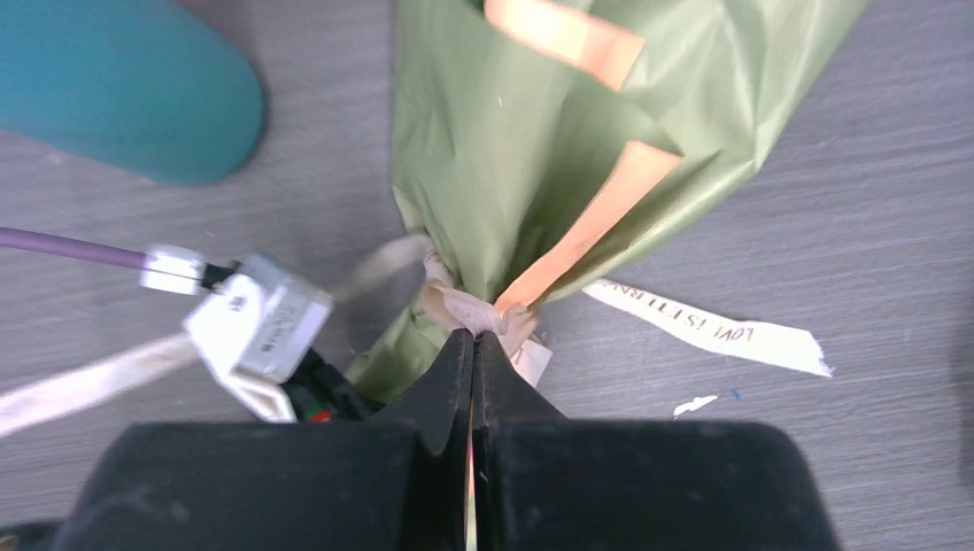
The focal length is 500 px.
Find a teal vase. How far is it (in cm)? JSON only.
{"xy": [130, 88], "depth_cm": 21.4}
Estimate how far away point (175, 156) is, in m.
0.27
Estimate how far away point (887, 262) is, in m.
0.31
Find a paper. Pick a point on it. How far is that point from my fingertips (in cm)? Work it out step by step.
Where the fingertips would meet: pixel (470, 342), depth ≈ 14.9 cm
Paper: pixel (759, 341), depth ≈ 31.6 cm
Ahead = object depth - fingertip depth = 31.6 - 14.9 = 16.7 cm
Right of the fingertips ≈ 18.1 cm
Down from the fingertips ≈ 2.0 cm
Distance = √(ahead² + right² + down²) = √(16.7² + 18.1² + 2.0²) = 24.7 cm
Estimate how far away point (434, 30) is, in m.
0.23
